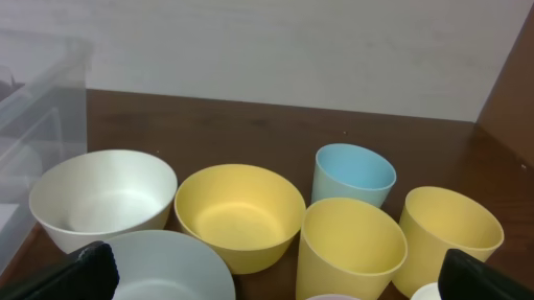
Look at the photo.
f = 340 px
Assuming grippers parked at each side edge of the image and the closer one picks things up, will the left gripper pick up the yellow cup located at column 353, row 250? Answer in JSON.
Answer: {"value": "no"}
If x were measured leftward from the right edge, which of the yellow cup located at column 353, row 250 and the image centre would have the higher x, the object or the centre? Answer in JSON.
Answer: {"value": "the centre"}
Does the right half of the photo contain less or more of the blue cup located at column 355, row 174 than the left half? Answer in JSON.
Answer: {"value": "more"}
